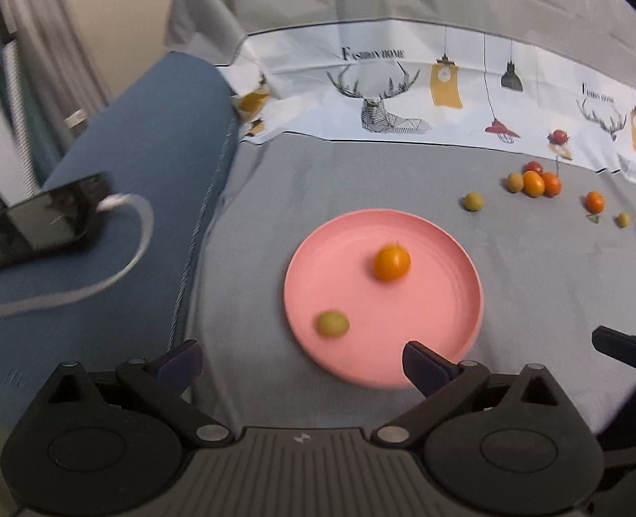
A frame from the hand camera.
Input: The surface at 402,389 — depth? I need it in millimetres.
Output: About 251 millimetres.
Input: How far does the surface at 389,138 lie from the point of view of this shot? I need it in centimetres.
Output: About 47.4 centimetres.
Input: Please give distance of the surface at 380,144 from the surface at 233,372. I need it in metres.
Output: About 0.394 metres.
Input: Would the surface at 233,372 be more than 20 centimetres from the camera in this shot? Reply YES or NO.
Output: YES.
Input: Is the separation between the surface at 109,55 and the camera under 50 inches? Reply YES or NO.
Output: YES.
